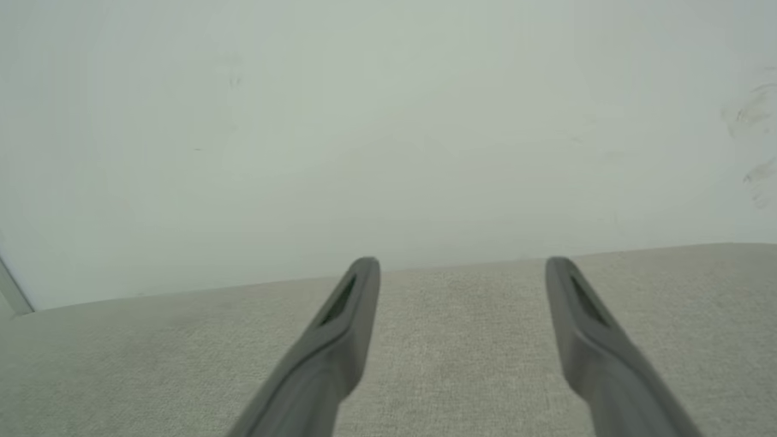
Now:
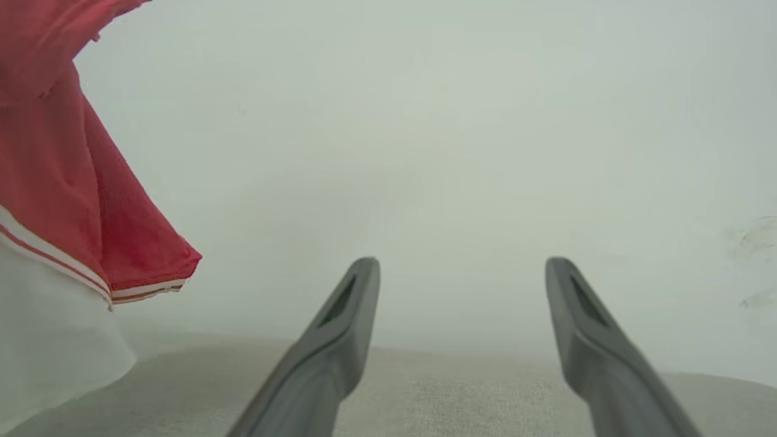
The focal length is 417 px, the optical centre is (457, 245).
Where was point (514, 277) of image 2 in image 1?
[523, 187]
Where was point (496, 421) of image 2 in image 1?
[519, 298]
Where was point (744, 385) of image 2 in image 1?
[747, 245]
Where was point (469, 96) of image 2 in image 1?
[452, 17]
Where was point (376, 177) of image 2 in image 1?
[379, 114]
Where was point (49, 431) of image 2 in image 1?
[148, 361]
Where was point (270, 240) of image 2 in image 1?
[293, 192]
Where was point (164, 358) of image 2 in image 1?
[226, 299]
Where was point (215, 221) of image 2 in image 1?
[240, 183]
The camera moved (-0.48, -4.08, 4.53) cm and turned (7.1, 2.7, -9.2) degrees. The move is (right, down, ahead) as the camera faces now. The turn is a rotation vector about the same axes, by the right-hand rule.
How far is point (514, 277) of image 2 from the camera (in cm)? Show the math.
Same point in image 1: (523, 187)
Lens distortion: small
With the camera's turn undone = (523, 187) rotated by (-7.1, -2.7, 9.2) degrees = (507, 249)
Shift in y = 249 - 277 = -28 px
Pixels from centre = 249 - 245 = 4 px
Depth = (focal length * move down - pixels from centre * move ahead) / shift = (417 * (-4.08) - 4 * 4.53) / (-28) = (-1701.36 - 18.12) / (-28) = -1719.48 / (-28) = 61.4 cm
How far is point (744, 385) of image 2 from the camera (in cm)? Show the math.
Same point in image 1: (747, 245)
Lens distortion: too large to triangulate
Depth: about 44.3 cm
